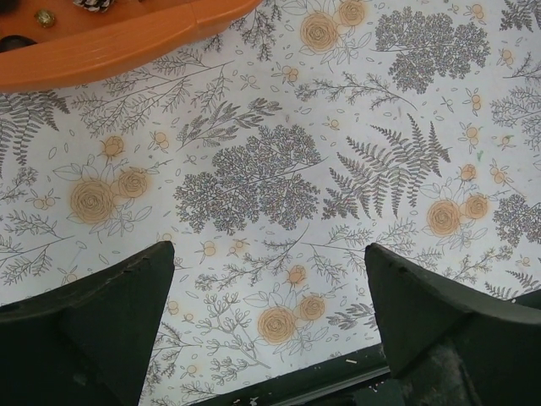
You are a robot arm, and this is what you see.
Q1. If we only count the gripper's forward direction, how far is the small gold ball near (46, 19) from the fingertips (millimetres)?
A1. That'd be 227 millimetres.

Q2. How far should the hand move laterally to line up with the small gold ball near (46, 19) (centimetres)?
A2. About 19.8 centimetres to the left.

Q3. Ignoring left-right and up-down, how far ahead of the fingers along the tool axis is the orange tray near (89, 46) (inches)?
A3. Something like 5.0 inches.

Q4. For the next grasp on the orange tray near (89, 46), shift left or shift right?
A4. Easy: left.

